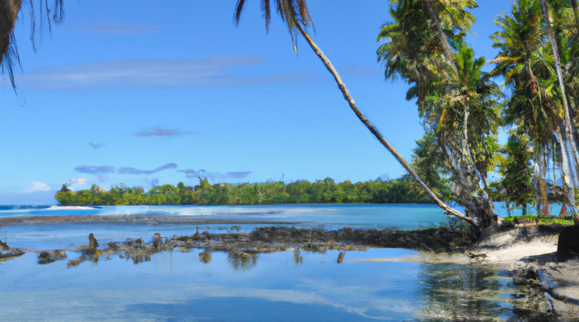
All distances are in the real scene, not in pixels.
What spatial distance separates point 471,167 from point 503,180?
21.1 ft

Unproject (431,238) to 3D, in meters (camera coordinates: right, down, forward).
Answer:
(7.24, 3.94, 21.58)

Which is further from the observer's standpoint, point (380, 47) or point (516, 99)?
point (380, 47)

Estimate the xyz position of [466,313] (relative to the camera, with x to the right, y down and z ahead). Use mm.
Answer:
(3091, 2675, 7434)

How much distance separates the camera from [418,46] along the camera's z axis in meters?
23.4

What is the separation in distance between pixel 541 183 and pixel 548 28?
7.43 metres

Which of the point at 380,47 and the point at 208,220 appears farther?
the point at 208,220

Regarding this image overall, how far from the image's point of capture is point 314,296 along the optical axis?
388 inches

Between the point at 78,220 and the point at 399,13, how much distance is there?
123ft

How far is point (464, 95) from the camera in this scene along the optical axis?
18.5 meters

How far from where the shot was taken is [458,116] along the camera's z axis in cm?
1867

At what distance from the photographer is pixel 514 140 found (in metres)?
24.5

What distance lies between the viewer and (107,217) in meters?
50.2

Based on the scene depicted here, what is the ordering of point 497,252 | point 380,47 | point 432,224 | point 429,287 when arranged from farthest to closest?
point 432,224 → point 380,47 → point 497,252 → point 429,287

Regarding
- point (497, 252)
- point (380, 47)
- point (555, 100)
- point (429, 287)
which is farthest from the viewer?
point (380, 47)

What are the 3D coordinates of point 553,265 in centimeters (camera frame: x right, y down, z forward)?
(669, 263, 1077)

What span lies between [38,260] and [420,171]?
26722mm

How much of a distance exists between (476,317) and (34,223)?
42894 millimetres

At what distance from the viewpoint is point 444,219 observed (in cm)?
4916

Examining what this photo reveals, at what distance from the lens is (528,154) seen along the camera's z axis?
23.6 meters

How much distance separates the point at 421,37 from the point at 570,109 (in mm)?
8031

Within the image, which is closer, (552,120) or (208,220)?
(552,120)

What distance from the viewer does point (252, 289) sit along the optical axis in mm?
10633
